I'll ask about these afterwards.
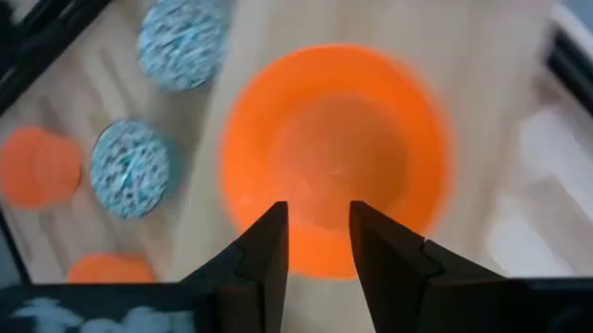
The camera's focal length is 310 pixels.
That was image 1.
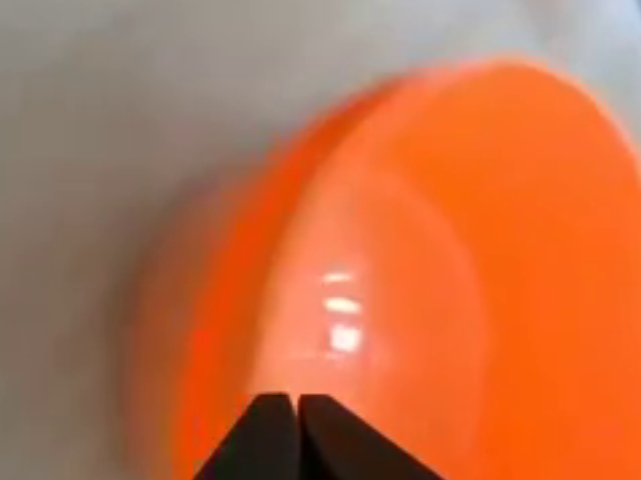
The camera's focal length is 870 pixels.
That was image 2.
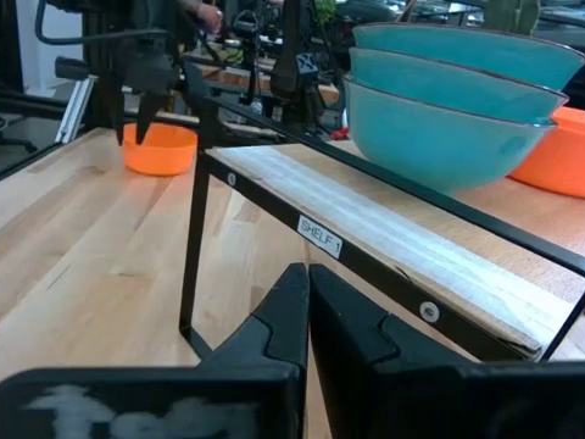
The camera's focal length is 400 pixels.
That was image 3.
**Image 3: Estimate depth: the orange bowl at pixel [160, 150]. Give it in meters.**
0.545 metres, roughly.

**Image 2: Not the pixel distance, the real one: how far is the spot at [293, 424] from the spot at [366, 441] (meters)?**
It comes to 0.009 metres.

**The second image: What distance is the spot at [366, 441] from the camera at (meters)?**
About 0.092 metres.

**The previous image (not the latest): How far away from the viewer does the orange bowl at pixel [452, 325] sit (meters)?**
Depth: 0.203 metres.

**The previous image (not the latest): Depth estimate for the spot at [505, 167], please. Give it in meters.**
It's 0.185 metres away.

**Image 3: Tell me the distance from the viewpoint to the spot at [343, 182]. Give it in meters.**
That's 0.234 metres.

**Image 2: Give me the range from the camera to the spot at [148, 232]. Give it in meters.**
It's roughly 0.172 metres from the lens.

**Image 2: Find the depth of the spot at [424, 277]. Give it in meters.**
0.200 metres.

